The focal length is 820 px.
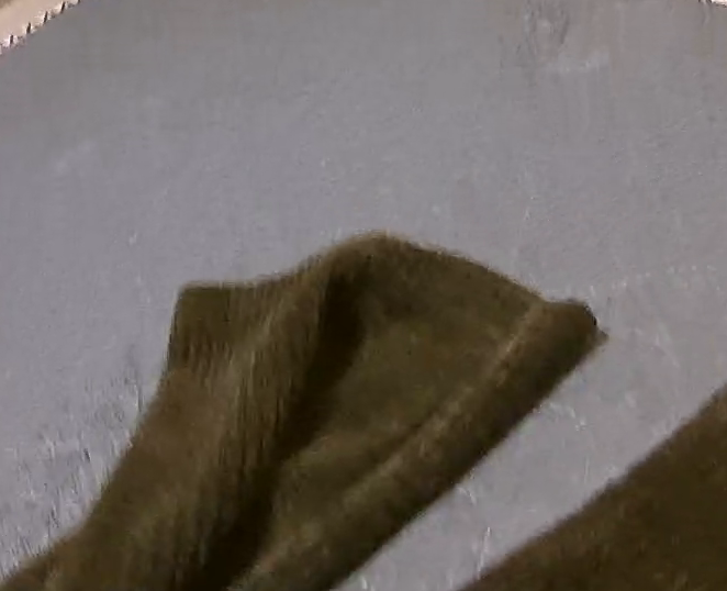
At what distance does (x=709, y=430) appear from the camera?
277 mm

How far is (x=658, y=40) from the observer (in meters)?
0.553

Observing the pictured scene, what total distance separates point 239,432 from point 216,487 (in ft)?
0.094

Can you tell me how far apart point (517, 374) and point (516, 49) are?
348 millimetres

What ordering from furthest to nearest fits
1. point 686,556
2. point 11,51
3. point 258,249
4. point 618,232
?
1. point 11,51
2. point 258,249
3. point 618,232
4. point 686,556

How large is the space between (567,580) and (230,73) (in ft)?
2.060

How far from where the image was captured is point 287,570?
296mm

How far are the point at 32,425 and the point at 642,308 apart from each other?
32.7 centimetres

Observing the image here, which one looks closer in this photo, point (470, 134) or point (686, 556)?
point (686, 556)

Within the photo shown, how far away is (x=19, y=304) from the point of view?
1.837 ft

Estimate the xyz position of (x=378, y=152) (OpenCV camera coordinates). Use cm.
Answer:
(1.1, -9.5, 54.2)

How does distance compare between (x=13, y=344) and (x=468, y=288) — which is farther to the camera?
(x=13, y=344)

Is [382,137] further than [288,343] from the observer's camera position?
Yes

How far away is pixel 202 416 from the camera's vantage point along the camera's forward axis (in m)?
0.378

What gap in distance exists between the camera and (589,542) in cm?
26.3

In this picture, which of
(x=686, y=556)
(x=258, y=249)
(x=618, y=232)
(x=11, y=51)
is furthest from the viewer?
(x=11, y=51)

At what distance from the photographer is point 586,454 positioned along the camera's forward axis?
0.304 meters

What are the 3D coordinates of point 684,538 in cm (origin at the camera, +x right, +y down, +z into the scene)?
(10.8, 7.6, 25.2)

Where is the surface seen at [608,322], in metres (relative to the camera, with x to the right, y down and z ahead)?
(0.109, 0.009, 0.357)

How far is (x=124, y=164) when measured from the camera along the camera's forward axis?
0.690 meters

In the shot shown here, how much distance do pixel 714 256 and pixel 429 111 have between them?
253 mm

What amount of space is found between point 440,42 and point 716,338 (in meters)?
0.406

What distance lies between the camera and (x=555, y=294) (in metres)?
0.381
